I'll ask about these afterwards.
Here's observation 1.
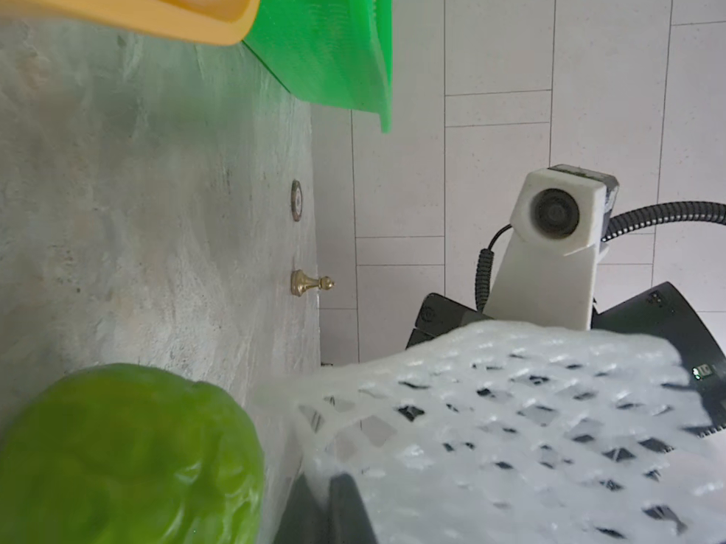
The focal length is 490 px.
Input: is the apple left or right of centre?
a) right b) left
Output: b
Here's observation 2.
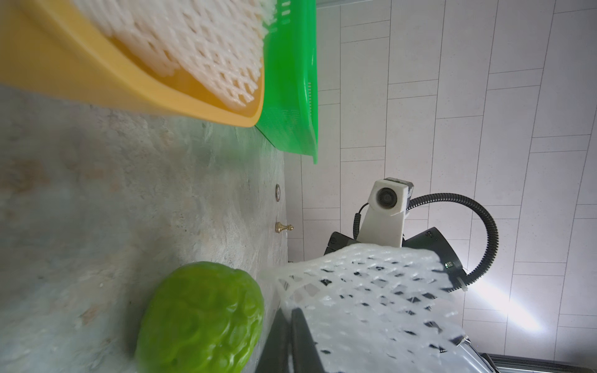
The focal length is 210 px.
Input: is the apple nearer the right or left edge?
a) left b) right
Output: a
